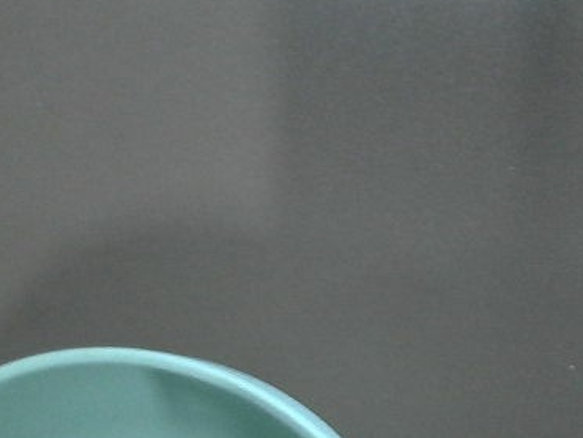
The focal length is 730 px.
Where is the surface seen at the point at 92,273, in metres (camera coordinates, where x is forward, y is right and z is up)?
(0.220, -0.058, -0.016)

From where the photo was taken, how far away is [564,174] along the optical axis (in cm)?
19.9

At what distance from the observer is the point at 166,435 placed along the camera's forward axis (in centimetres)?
18.6

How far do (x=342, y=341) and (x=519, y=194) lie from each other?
0.214 feet

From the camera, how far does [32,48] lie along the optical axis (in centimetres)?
22.5

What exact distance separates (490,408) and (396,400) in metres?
0.03

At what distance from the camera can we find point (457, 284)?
20.3 cm

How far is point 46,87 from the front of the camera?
22.4 centimetres

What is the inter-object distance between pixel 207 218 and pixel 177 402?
0.06m

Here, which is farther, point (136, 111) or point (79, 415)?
point (136, 111)

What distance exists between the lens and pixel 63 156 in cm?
22.3

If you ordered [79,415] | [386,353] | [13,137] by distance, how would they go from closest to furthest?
1. [79,415]
2. [386,353]
3. [13,137]

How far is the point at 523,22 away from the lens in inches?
7.97

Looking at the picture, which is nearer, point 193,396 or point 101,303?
point 193,396

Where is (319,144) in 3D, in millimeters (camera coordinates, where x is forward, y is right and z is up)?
(210, 8, 21)

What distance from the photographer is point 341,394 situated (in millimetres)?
207

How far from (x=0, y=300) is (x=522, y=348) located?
15.3 cm

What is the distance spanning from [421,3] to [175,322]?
11.5cm

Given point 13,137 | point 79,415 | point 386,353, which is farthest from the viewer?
point 13,137

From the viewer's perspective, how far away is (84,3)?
22.3 cm

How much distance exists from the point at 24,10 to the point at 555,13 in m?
0.15

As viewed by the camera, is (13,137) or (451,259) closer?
(451,259)

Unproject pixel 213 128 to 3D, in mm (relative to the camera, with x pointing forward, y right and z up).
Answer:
(216, -22, 26)
